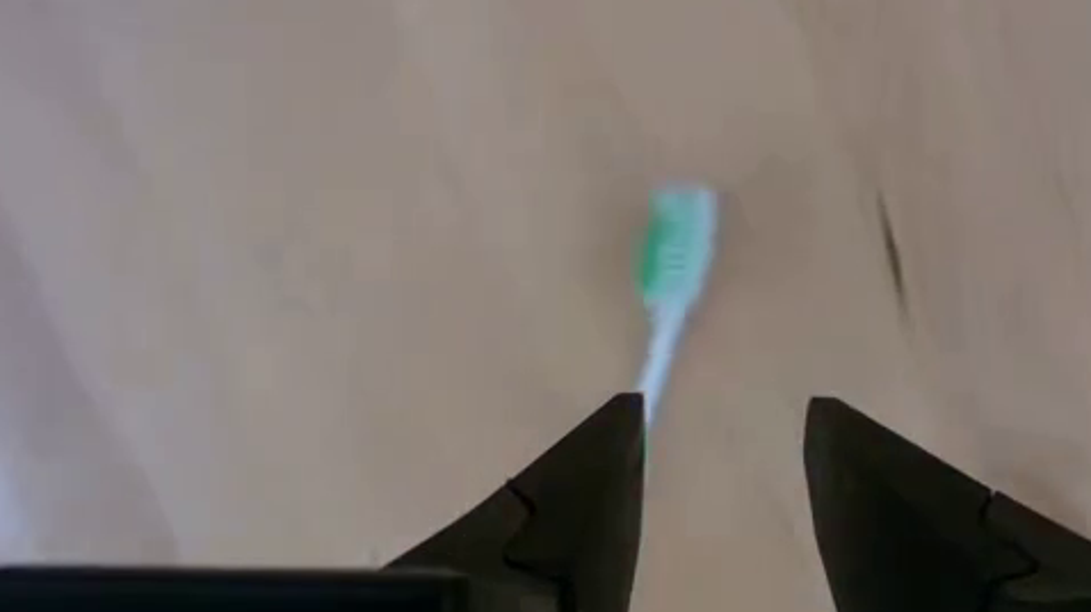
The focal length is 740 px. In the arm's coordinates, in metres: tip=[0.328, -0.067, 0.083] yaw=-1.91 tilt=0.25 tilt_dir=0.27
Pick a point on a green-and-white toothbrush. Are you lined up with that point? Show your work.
Green-and-white toothbrush: at (676, 252)
Where the gripper would land: (743, 319)
Offset right in the image ~ -0.018 m
Offset up in the image ~ 0.018 m
Image right, in the arm's axes = (cos(yaw), sin(yaw)) = (cos(-1.91), sin(-1.91)) = (-0.333, -0.943)
Image up, in the arm's axes = (-sin(yaw), cos(yaw)) = (0.943, -0.333)
Move = offset right * image right + offset up * image up = -0.018 * (-0.333, -0.943) + 0.018 * (0.943, -0.333) = (0.023, 0.011) m
Goal = tip + move = (0.328, -0.067) + (0.023, 0.011) = (0.351, -0.056) m
Distance to move = sqrt(0.023**2 + 0.011**2) = 0.025 m
Lined up (within 0.02 m)? 0.025 >= 0.02, so no
